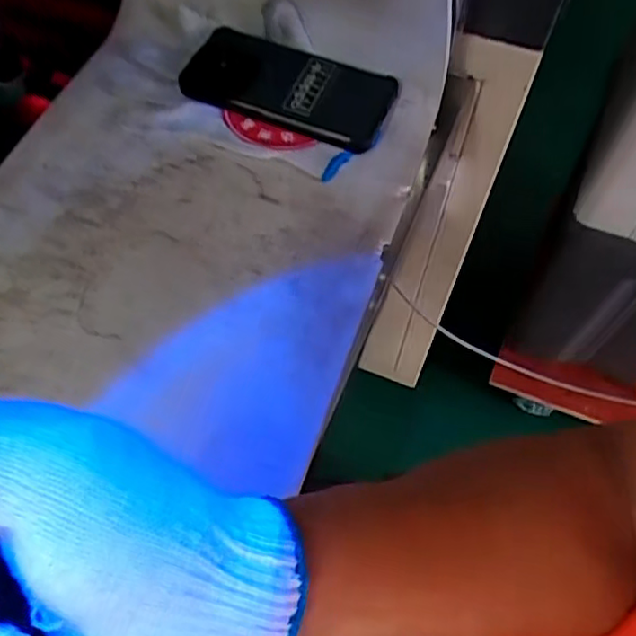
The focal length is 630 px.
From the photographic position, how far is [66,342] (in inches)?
16.07

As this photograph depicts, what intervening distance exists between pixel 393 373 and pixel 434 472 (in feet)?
2.61

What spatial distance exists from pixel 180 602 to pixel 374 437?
3.146 feet

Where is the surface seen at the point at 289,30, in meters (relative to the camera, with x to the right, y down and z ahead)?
(-0.023, -0.239, 0.524)

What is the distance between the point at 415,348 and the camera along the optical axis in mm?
1049

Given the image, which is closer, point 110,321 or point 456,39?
point 110,321

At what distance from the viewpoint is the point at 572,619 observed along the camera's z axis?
283 millimetres

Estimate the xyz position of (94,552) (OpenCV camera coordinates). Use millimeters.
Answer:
(-60, 63, 170)

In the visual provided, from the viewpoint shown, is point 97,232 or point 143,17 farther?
point 143,17

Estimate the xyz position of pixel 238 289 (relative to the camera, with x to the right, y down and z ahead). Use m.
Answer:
(-0.055, -0.020, 0.436)

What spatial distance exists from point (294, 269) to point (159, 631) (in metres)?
0.29

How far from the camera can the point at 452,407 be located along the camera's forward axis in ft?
3.72

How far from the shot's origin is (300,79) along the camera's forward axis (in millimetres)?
510

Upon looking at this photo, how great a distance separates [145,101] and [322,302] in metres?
0.23

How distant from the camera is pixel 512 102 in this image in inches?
23.11

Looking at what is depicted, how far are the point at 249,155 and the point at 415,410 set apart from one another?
73.6 centimetres

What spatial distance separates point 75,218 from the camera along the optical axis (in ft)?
1.51

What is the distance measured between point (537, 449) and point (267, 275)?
8.37 inches

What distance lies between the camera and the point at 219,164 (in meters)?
0.48

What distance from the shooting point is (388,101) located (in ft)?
1.66

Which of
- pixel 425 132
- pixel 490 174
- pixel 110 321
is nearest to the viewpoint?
pixel 110 321

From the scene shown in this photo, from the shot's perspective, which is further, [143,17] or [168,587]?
[143,17]

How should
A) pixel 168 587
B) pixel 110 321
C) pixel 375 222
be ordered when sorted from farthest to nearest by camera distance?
pixel 375 222
pixel 110 321
pixel 168 587
